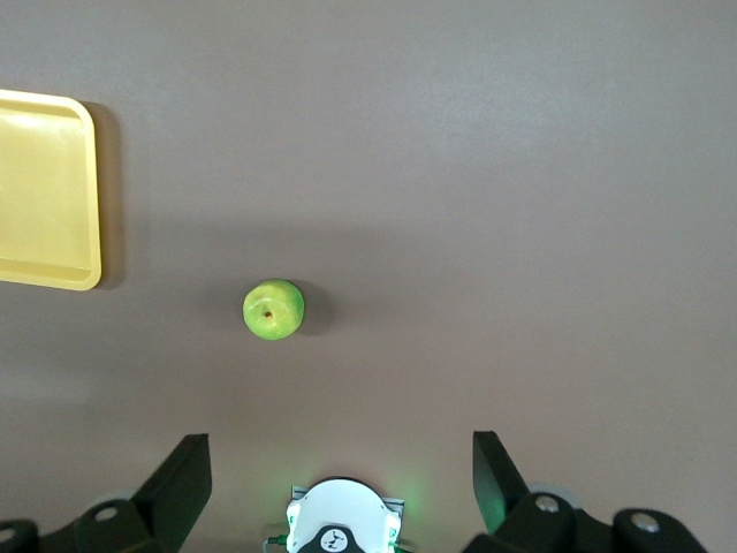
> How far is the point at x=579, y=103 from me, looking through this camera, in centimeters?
54.7 centimeters
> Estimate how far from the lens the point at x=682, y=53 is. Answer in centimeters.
52.4 centimeters
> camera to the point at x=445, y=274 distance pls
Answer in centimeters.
62.0 centimeters
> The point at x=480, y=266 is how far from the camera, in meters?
0.613 meters
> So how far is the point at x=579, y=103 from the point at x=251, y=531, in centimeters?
83.8 centimeters
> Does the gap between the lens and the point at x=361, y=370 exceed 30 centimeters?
yep
